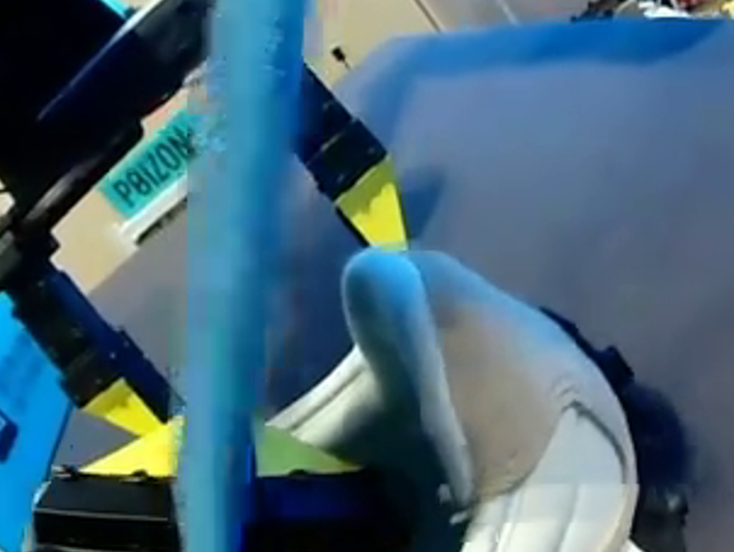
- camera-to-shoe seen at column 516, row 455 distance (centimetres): 8.1
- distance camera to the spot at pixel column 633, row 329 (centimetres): 18.6
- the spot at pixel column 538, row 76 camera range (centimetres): 39.1
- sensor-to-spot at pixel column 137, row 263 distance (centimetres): 78.6
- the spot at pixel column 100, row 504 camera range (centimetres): 7.1
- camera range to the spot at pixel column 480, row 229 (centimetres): 30.1
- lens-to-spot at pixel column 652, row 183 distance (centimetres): 23.0
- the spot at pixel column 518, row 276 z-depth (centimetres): 25.2
